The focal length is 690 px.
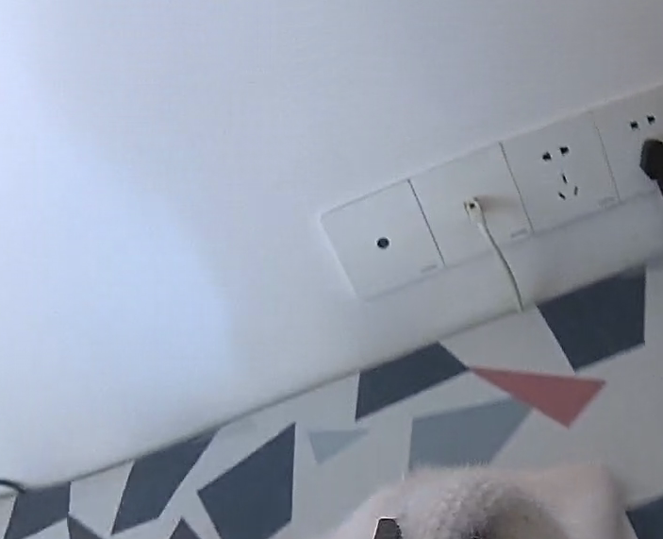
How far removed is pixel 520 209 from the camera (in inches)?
23.99

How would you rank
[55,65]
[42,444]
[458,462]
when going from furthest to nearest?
[42,444]
[55,65]
[458,462]

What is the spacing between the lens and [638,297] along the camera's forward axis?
569mm

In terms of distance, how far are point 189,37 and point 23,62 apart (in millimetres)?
161

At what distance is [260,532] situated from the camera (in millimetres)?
526

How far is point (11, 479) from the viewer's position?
758mm

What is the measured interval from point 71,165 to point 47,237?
0.252ft

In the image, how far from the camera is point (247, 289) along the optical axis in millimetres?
657

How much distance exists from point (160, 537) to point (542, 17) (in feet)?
1.832

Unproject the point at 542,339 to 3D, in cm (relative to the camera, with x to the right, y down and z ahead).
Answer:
(18.0, 5.8, 58.1)

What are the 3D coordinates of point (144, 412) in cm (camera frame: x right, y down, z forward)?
(-19.9, 14.4, 71.2)

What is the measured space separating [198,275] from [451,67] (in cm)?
29.5

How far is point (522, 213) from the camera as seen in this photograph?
2.006 ft

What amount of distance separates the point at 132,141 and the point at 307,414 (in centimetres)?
30.1

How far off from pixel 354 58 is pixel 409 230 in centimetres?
16.1

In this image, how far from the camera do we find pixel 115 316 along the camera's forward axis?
67.5 centimetres

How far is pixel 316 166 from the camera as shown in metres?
0.611

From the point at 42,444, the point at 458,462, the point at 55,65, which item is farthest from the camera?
the point at 42,444

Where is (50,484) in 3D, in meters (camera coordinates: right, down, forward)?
(-0.339, 0.241, 0.758)

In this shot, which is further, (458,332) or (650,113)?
(458,332)

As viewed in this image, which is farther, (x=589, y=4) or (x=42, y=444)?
(x=42, y=444)

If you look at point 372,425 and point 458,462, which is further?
point 372,425

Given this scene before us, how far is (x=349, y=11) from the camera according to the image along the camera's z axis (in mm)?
560
